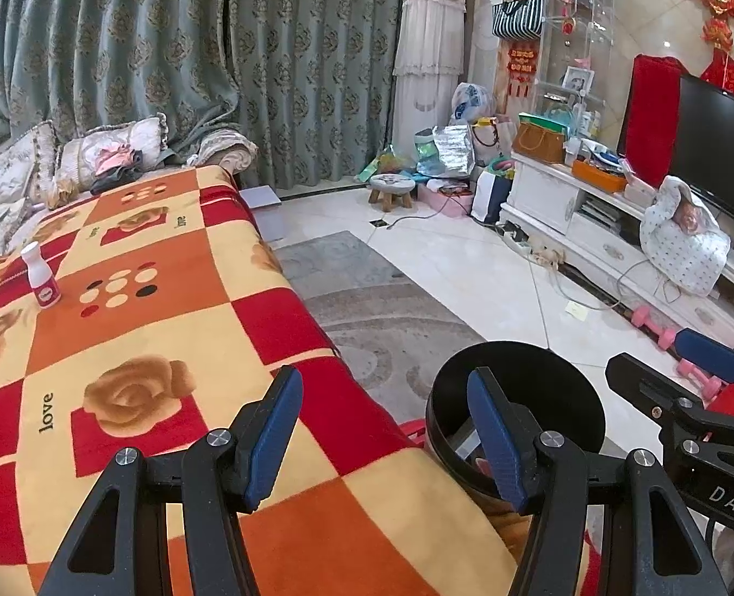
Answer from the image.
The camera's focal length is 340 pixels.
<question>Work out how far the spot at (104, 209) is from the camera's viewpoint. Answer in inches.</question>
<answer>26.9 in.</answer>
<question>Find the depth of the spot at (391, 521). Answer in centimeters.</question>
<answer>20.6 cm.</answer>
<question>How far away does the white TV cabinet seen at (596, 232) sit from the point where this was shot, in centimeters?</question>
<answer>128.0 cm.</answer>
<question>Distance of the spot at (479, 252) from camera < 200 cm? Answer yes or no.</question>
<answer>Yes.</answer>
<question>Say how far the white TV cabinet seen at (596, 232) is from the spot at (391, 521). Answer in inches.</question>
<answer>62.0 in.</answer>
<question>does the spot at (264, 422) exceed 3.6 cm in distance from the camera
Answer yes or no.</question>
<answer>Yes.</answer>
